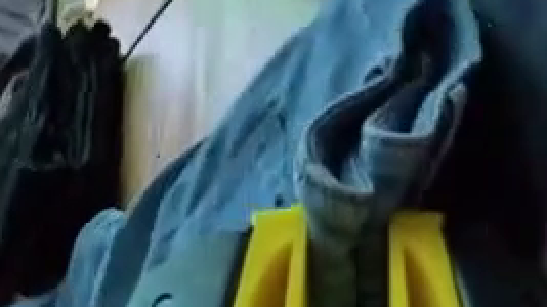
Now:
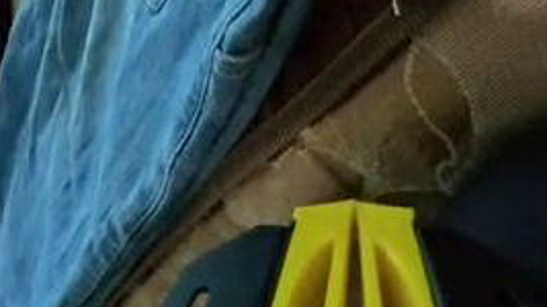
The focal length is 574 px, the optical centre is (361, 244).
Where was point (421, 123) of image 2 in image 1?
out of view
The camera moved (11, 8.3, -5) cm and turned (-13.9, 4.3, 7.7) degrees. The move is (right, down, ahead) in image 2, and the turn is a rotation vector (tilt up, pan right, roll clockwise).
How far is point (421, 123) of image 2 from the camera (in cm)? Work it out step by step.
Match in image 1: out of view, so can't triangulate
Depth ≈ 25.9 cm
